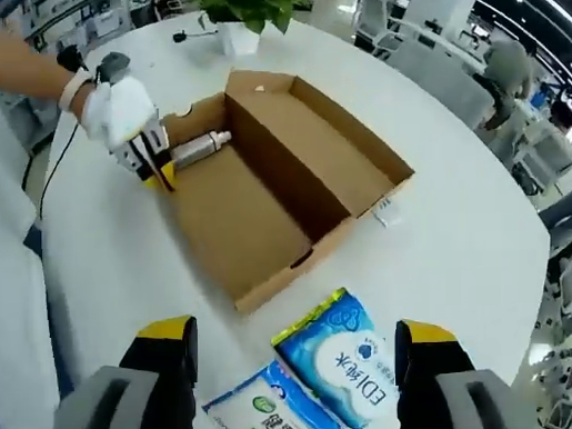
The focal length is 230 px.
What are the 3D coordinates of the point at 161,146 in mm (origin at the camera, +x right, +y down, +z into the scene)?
(-141, -78, 232)

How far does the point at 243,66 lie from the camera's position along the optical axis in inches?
15.16

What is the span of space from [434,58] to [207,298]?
0.840m

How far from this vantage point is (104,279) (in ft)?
0.755

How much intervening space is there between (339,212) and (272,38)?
0.471 metres

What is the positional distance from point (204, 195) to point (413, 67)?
0.646 meters

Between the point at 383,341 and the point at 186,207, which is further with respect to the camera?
the point at 186,207

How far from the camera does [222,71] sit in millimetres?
377

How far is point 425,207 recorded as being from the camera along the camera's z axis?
0.299 metres

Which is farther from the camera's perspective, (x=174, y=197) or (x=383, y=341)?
(x=174, y=197)

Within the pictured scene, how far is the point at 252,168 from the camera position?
30.2cm

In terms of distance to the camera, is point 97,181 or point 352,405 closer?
point 352,405

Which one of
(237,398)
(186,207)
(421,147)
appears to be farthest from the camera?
(421,147)

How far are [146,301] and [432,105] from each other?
61.2cm

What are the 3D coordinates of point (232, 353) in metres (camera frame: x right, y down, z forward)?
(-0.058, 0.152, 0.219)

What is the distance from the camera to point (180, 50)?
412mm

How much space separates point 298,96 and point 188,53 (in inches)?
12.06

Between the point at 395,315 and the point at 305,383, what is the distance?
133 millimetres

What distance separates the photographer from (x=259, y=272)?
0.251 metres

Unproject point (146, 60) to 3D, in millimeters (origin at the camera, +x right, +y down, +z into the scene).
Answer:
(-337, -374, 400)

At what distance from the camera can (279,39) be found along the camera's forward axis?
436mm

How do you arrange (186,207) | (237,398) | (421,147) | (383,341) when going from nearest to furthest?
(237,398) → (383,341) → (186,207) → (421,147)

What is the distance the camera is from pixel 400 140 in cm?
34.0
